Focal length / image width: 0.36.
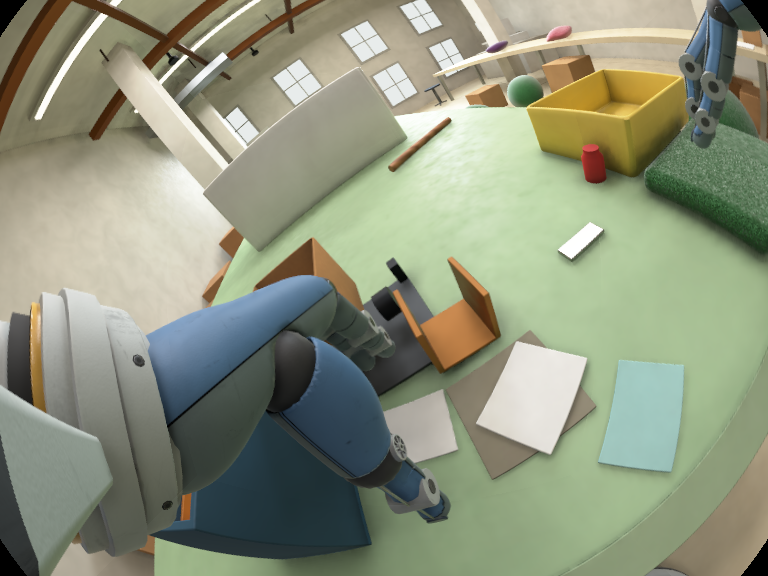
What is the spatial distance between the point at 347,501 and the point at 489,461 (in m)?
0.18

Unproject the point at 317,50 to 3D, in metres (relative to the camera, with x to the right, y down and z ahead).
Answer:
(-1.781, -6.362, 5.333)

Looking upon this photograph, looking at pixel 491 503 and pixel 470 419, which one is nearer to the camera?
pixel 491 503

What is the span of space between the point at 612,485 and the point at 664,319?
20.5 cm

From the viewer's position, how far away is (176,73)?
321.2 centimetres

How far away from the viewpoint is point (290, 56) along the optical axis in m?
5.24

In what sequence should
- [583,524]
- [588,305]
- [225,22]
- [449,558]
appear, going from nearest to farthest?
[583,524] < [449,558] < [588,305] < [225,22]

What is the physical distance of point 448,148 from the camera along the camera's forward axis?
945 millimetres

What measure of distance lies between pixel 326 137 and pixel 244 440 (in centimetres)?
148.7

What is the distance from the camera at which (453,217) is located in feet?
2.01

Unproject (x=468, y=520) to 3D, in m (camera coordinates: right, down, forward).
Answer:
(0.091, 0.251, 0.215)

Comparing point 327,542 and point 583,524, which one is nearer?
point 583,524

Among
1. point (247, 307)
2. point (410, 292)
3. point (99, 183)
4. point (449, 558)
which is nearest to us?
point (247, 307)

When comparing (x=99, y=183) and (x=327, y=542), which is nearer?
(x=327, y=542)

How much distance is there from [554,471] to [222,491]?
0.31m

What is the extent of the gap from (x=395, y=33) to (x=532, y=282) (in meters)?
8.79

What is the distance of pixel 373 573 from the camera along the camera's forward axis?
20.7 centimetres

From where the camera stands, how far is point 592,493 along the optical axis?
0.16 m

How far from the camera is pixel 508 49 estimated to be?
311.2 cm

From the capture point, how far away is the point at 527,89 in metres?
2.56

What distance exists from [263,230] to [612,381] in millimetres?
1607

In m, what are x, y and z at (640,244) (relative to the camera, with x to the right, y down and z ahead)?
(0.389, -0.066, 0.288)

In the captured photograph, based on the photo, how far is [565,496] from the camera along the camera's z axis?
0.18 meters
